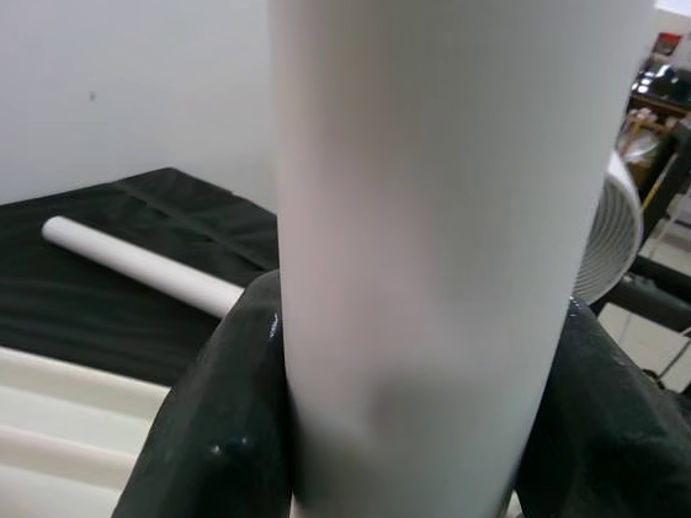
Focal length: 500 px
How far away from the viewer does the spot at x=223, y=370 sit? A rough figure will do.
6 cm

Estimate how far from the lens the spot at x=590, y=363 is. A rough figure will do.
6 cm

What's the distance from my viewpoint to the spot at x=527, y=465? A rough figure will do.
7 cm

